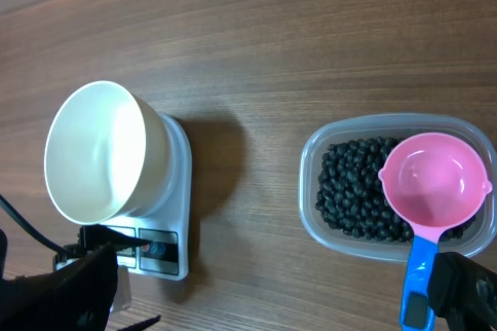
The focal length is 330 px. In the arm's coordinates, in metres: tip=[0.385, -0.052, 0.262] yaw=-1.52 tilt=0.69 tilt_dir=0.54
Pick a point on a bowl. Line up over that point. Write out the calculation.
Bowl: pixel (399, 125)
Going straight down, the gripper lands at: (368, 224)
Gap right in the picture: about 0.031 m
Gap up in the picture: about 0.085 m
Picture right, in the arm's axes = (cos(yaw), sin(yaw)) = (cos(-1.52), sin(-1.52)) = (0.051, -0.999)
Picture up, in the arm's axes = (-sin(yaw), cos(yaw)) = (0.999, 0.051)
Move = gap right * picture right + gap up * picture up = 0.031 * (0.051, -0.999) + 0.085 * (0.999, 0.051) = (0.086, -0.027) m
New position = tip + move = (0.385, -0.052) + (0.086, -0.027) = (0.471, -0.079) m
Length of the move = sqrt(0.086^2 + (-0.027)^2) = 0.090 m
Already lined up (within 0.02 m)? 0.090 >= 0.02, so no
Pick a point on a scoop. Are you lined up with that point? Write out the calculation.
Scoop: pixel (431, 175)
Going straight down, the gripper lands at: (368, 224)
Gap right in the picture: about 0.054 m
Gap up in the picture: about 0.042 m
Picture right, in the arm's axes = (cos(yaw), sin(yaw)) = (cos(-1.52), sin(-1.52)) = (0.051, -0.999)
Picture up, in the arm's axes = (-sin(yaw), cos(yaw)) = (0.999, 0.051)
Move = gap right * picture right + gap up * picture up = 0.054 * (0.051, -0.999) + 0.042 * (0.999, 0.051) = (0.045, -0.052) m
New position = tip + move = (0.385, -0.052) + (0.045, -0.052) = (0.430, -0.104) m
Length of the move = sqrt(0.045^2 + (-0.052)^2) = 0.069 m
Lined up (within 0.02 m)? 0.069 >= 0.02, so no
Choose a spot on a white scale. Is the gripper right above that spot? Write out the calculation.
White scale: pixel (160, 227)
Going straight down, the gripper lands at: (368, 224)
Gap right in the picture: about -0.265 m
Gap up in the picture: about -0.015 m
Picture right, in the arm's axes = (cos(yaw), sin(yaw)) = (cos(-1.52), sin(-1.52)) = (0.051, -0.999)
Picture up, in the arm's axes = (-sin(yaw), cos(yaw)) = (0.999, 0.051)
Move = gap right * picture right + gap up * picture up = -0.265 * (0.051, -0.999) + (-0.015) * (0.999, 0.051) = (-0.028, 0.264) m
New position = tip + move = (0.385, -0.052) + (-0.028, 0.264) = (0.357, 0.212) m
Length of the move = sqrt((-0.028)^2 + 0.264^2) = 0.265 m
Lined up (within 0.02 m)? 0.265 >= 0.02, so no
